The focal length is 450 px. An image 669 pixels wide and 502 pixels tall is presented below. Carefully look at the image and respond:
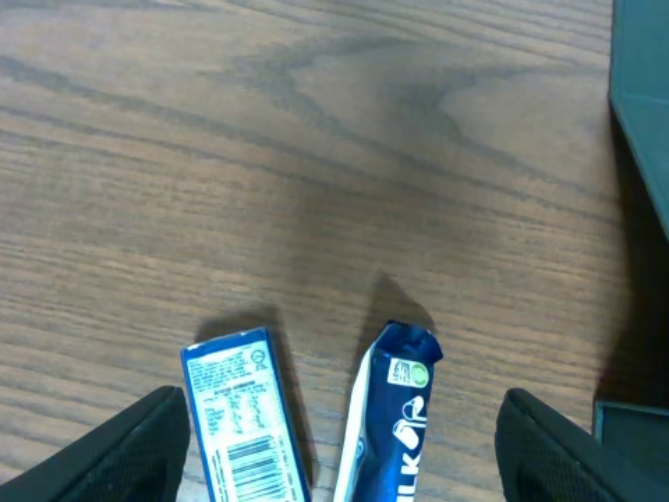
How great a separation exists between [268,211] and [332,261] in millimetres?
42

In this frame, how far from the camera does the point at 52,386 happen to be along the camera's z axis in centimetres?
21.1

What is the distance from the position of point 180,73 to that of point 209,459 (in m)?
0.196

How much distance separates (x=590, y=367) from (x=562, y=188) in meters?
0.091

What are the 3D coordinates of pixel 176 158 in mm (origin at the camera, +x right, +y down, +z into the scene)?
(-83, -48, 237)

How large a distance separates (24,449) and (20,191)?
125 mm

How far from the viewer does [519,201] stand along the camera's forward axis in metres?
0.234

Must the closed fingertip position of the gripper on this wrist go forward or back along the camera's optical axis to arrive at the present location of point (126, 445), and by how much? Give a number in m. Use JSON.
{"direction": "back", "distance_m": 0.024}

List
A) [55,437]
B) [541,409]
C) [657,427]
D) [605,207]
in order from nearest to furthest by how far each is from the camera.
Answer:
[541,409]
[657,427]
[55,437]
[605,207]

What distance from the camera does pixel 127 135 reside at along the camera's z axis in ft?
0.785

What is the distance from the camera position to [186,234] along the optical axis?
0.747 ft

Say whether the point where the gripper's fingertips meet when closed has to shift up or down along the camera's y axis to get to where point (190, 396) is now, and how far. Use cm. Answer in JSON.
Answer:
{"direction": "down", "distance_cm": 2.7}

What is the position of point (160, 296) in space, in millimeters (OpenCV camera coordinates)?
(-85, 22, 221)

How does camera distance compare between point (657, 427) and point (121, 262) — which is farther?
point (121, 262)

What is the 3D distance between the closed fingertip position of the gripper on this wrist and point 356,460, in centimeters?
11.3

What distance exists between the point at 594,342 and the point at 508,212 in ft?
0.249

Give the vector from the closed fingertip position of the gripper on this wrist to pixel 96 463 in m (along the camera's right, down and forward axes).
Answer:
(-0.034, -0.004, -0.032)

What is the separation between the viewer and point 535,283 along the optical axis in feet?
0.737

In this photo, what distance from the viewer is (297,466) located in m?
0.184

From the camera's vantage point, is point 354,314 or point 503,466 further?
point 354,314

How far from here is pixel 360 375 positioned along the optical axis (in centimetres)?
20.4

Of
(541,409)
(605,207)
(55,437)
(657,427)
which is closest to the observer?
(541,409)

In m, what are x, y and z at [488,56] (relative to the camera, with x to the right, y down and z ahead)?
(0.087, -0.109, 0.253)

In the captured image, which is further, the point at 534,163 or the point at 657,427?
the point at 534,163

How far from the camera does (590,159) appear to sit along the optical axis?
24.0cm

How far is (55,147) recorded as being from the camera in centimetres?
23.7

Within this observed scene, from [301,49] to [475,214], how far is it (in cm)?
13.2
